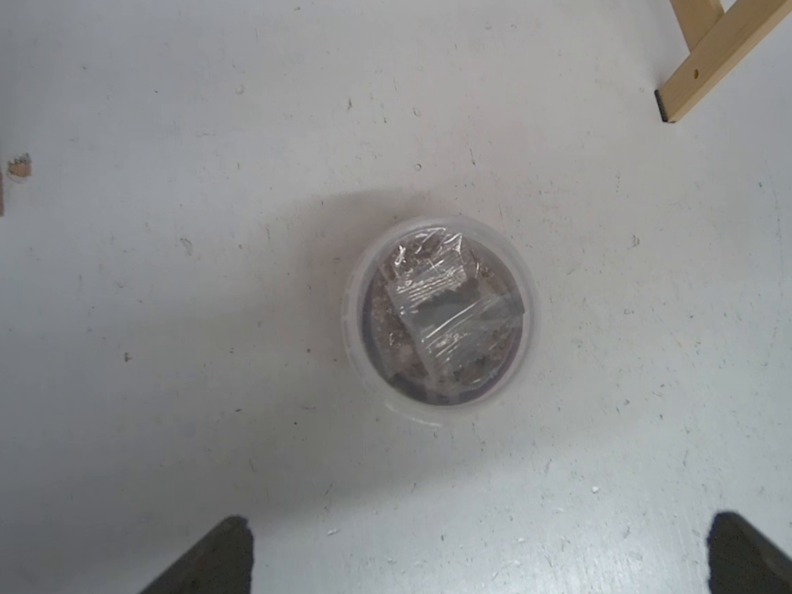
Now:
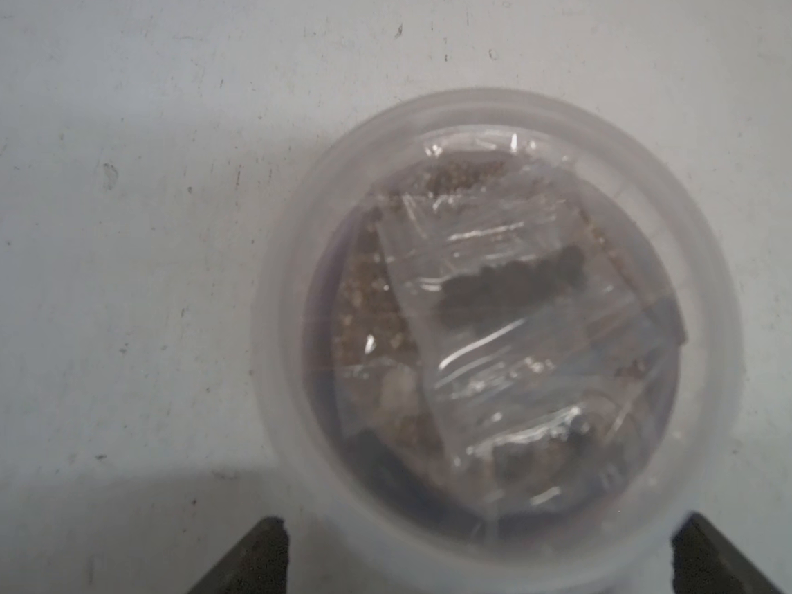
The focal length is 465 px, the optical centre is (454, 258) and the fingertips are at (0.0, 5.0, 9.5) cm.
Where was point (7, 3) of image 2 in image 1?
[69, 127]
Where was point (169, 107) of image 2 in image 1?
[209, 190]
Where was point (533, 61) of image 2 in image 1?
[444, 113]
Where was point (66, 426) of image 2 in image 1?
[213, 398]
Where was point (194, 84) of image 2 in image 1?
[220, 170]
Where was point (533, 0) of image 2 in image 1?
[438, 61]
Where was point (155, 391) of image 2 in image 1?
[257, 371]
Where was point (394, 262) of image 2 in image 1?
[394, 299]
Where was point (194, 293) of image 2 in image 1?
[262, 312]
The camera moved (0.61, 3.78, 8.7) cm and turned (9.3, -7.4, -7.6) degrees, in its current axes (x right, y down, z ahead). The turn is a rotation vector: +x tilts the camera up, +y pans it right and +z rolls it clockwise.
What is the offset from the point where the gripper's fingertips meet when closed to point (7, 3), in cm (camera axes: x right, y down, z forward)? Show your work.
Same point in image 1: (69, 127)
Lens distortion: small
Without the rotation = (69, 127) rotated by (-9.3, 7.4, 7.6) degrees = (185, 174)
Disparity in x = 185 − 7 = 178 px
Pixels from centre = 185 − 454 = -269 px
Depth = (focal length × move right − pixels from centre × move ahead) / disparity = (465 × 0.61 − (-269) × 8.7) / 178 = (283.65 − (-2340.3)) / 178 = 2623.95 / 178 = 14.7 cm
Right of the camera ≈ -14.2 cm
Down from the camera ≈ -7.6 cm
Offset = (right, down, depth) − fingertips = (-14.2, -7.6, 14.7) − (0.0, 5.0, 9.5) = (-14.2, -12.6, 5.2) cm
Would the fingertips close on that exact spot? no
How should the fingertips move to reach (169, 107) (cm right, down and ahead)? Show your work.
Same point in image 1: (209, 190)
Lens distortion: small
Without the rotation = (209, 190) rotated by (-9.3, 7.4, 7.6) degrees = (289, 242)
Disparity in y = 242 − 107 = 135 px
Pixels from centre = 242 − 258 = -16 px
Depth = (focal length × move down − pixels from centre × move ahead) / disparity = (465 × 3.78 − (-16) × 8.7) / 135 = (1757.7 − (-139.2)) / 135 = 1896.9 / 135 = 14.1 cm
Right of the camera ≈ -8.7 cm
Down from the camera ≈ -4.3 cm
Offset = (right, down, depth) − fingertips = (-8.7, -4.3, 14.1) − (0.0, 5.0, 9.5) = (-8.7, -9.3, 4.6) cm
Would the fingertips close on that exact spot? no
